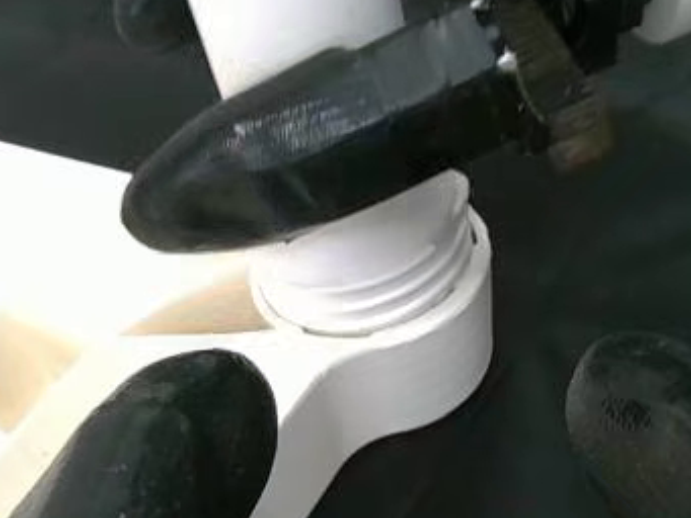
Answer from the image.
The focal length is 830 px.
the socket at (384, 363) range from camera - 0.191 metres
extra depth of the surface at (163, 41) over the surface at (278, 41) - 0.059 metres
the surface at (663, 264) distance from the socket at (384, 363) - 0.095 metres
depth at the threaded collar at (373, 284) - 0.183 metres
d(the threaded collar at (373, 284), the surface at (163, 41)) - 0.084 metres
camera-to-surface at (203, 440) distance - 0.077 metres
